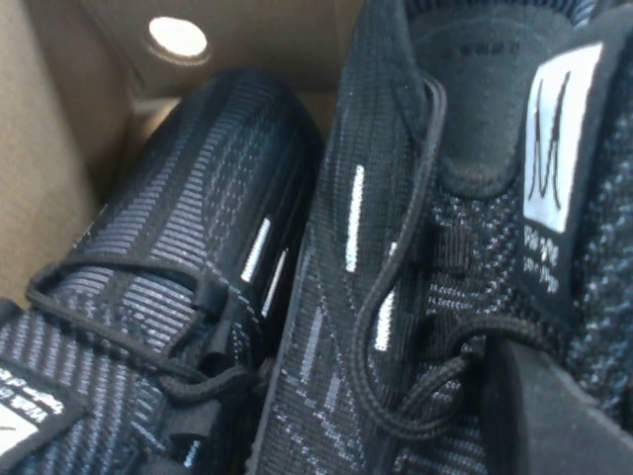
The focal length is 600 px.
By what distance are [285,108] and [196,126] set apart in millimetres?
35

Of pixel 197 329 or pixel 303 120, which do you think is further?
pixel 303 120

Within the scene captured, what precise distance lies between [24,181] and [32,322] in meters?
0.07

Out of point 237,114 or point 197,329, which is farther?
point 237,114

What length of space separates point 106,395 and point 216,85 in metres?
0.13

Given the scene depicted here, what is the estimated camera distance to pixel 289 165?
22.0 cm

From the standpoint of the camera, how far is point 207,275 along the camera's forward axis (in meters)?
0.19

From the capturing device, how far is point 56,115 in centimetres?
23.4

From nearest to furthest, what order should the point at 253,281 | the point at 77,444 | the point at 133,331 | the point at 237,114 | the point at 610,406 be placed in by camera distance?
the point at 610,406 → the point at 77,444 → the point at 133,331 → the point at 253,281 → the point at 237,114

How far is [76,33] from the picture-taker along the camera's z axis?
239mm

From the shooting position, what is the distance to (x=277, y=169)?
21.6 cm

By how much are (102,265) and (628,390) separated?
6.05 inches

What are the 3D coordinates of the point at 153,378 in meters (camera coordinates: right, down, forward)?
(-0.043, 0.035, 0.163)

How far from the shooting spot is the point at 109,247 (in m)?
0.20

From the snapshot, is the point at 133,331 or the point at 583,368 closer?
the point at 583,368

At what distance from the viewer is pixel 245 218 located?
0.20 meters

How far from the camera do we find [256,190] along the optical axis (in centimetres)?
21.0

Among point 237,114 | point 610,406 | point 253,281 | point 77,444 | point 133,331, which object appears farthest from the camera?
point 237,114

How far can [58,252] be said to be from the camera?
239 millimetres

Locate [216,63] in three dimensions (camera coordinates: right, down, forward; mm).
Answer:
(-42, -81, 260)

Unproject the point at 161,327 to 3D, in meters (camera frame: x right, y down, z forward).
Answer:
(-0.044, 0.022, 0.174)

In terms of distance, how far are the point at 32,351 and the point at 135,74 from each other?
0.16 meters
